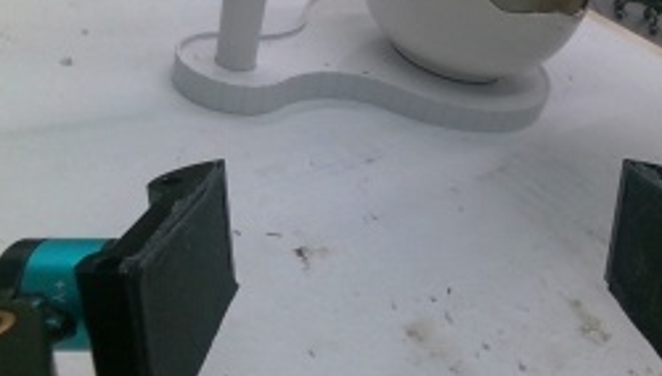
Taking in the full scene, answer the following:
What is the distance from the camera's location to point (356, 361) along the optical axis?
18.5 centimetres

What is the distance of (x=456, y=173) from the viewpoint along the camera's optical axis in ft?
0.94

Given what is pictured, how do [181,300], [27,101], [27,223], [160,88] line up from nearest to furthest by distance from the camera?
1. [181,300]
2. [27,223]
3. [27,101]
4. [160,88]

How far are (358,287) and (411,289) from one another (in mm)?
21

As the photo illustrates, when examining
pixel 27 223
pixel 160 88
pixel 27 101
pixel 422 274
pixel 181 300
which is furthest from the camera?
pixel 160 88

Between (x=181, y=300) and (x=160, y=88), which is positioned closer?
(x=181, y=300)

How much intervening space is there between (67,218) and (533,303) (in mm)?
177

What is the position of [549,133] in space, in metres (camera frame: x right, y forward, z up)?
(0.136, 0.349, 0.034)

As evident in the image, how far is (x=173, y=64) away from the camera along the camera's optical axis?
0.31 metres

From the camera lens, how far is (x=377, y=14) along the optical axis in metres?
0.33

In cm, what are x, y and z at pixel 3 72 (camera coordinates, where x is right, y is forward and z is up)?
(-14.5, 26.6, 5.1)

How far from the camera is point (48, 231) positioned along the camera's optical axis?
19.9 cm

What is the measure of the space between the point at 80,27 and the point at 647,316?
307mm

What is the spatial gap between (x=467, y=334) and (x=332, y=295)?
0.166 feet

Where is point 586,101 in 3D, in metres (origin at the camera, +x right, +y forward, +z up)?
(0.187, 0.407, 0.063)

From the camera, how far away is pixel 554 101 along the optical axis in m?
0.39

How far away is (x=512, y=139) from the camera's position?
1.093ft

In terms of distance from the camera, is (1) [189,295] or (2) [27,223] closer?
(1) [189,295]

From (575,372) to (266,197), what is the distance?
5.37 inches

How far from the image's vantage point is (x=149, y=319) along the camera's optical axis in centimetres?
7.4

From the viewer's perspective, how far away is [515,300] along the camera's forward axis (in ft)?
0.73

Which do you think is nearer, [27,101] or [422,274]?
[422,274]

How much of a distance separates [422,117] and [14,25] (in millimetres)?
216
